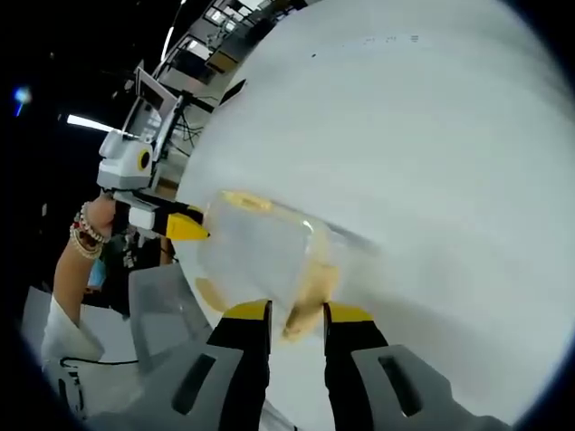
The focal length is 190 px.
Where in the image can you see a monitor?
(156, 116)

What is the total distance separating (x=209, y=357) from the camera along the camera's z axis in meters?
0.05

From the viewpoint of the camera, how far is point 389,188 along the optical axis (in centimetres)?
16.0

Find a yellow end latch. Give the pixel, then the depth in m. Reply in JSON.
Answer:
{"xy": [310, 301], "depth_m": 0.114}

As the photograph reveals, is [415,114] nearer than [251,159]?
Yes

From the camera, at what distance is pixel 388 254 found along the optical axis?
5.83 inches

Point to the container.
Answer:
(260, 251)

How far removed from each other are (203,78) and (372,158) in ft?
18.76

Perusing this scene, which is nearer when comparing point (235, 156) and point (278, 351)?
point (278, 351)

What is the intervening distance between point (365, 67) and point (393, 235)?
0.808 feet

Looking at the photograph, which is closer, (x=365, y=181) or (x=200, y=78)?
(x=365, y=181)

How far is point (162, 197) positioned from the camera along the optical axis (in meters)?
0.23

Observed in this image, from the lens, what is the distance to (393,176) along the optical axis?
159 millimetres

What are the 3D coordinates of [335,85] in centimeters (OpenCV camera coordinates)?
(7.1, -19.7, 23.5)

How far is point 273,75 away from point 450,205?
18.02 inches

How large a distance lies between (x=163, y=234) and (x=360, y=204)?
210 millimetres

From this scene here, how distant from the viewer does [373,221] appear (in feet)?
0.54

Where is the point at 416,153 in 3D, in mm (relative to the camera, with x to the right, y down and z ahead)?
(122, -60, 145)

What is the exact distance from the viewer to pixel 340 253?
18.0 cm

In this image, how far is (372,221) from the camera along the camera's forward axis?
6.50 inches
